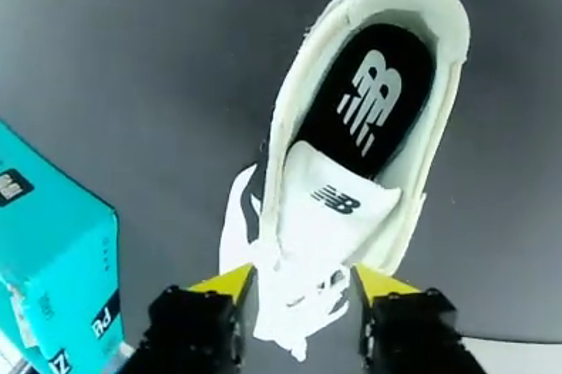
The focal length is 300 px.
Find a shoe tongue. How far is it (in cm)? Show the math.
Location: (332, 208)
Opposite edges: (282, 191), (370, 235)
Size in the image = √((370 - 282)² + (235 - 191)²) = 98 px
True size ≈ 5.0 cm
Distance from the camera = focal length · true size / size in the image = 300 · 5.0 / 98 = 15.3 cm
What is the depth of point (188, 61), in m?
0.22
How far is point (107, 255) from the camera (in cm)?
27.4
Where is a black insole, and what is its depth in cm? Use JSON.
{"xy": [370, 98], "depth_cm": 16.6}
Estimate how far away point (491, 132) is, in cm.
20.6
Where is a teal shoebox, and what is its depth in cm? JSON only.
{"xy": [60, 279], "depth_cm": 19.2}
